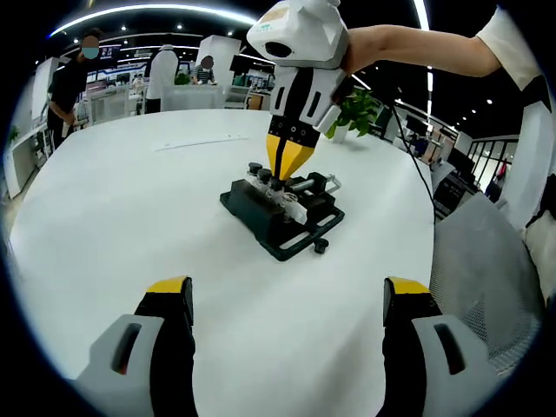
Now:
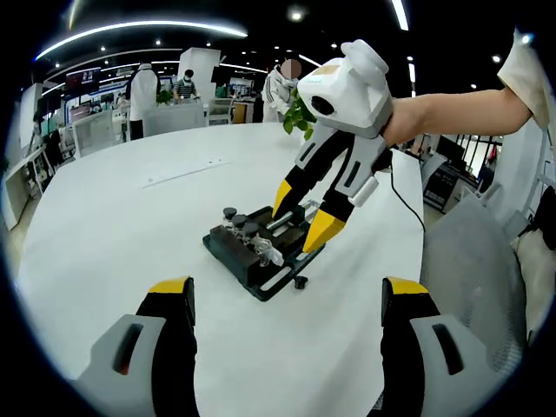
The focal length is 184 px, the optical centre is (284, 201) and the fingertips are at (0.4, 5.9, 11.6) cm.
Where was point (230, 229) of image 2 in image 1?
[254, 183]
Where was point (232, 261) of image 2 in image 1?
[252, 214]
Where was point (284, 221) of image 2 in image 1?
[305, 188]
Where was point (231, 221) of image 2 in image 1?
[256, 175]
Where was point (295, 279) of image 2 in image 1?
[316, 242]
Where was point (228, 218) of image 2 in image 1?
[253, 172]
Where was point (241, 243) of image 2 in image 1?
[265, 196]
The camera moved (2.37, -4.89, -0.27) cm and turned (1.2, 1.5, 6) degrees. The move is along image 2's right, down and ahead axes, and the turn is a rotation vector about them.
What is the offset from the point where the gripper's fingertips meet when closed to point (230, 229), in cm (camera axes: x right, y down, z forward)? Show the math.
Match in image 1: (254, 183)
Lens distortion: small
Corrected for the turn = (254, 183) rotated by (-1.2, -1.5, -6) degrees = (248, 190)
Parallax in y = 190 - 229 = -39 px
Pixels from centre = 190 - 201 = -11 px
Depth = (focal length * move down - pixels from centre * move ahead) / parallax = (184 * (-4.89) - (-11) * (-0.27)) / (-39) = (-899.76 - 2.97) / (-39) = -902.73 / (-39) = 23.1 cm
Right of the camera ≈ -7.1 cm
Down from the camera ≈ 3.7 cm
From the fingertips = (right, down, depth) - fingertips = (-7.1, 3.7, 23.1) - (0.4, 5.9, 11.6) = (-7.5, -2.2, 11.5) cm
Between the fingers? no
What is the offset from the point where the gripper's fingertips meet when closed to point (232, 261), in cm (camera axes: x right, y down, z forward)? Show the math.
Match in image 1: (252, 214)
Lens distortion: too large to triangulate
Depth by eye ≈ 20.5 cm
Right of the camera ≈ -6.2 cm
Down from the camera ≈ 7.1 cm
From the fingertips = (right, down, depth) - fingertips = (-6.2, 7.1, 20.5) - (0.4, 5.9, 11.6) = (-6.6, 1.2, 8.9) cm
Between the fingers? no
